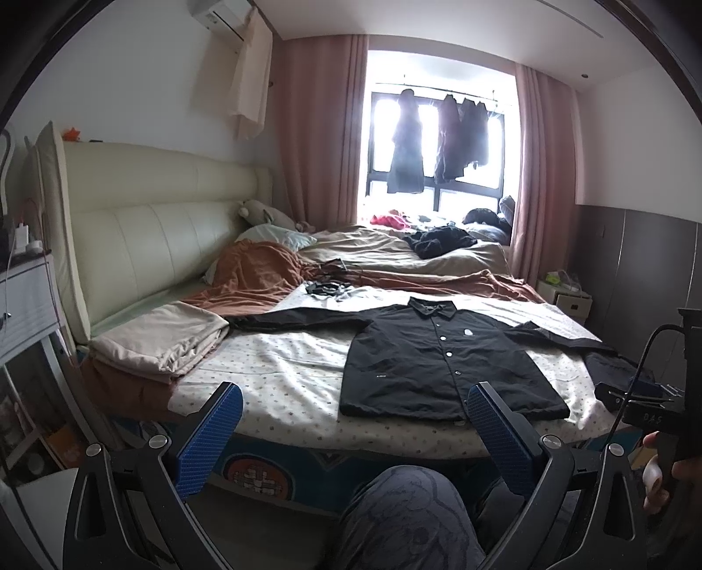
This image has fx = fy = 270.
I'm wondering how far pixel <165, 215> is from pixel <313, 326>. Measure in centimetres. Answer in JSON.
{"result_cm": 80}
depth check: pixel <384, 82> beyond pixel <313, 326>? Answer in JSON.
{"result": true}
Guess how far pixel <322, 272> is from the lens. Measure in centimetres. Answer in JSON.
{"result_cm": 127}
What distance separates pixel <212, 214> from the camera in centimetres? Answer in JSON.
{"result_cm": 122}
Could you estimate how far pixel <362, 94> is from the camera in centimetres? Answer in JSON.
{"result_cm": 149}
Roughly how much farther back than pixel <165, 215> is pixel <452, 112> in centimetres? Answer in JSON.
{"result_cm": 92}
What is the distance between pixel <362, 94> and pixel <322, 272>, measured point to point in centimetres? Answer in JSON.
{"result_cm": 139}
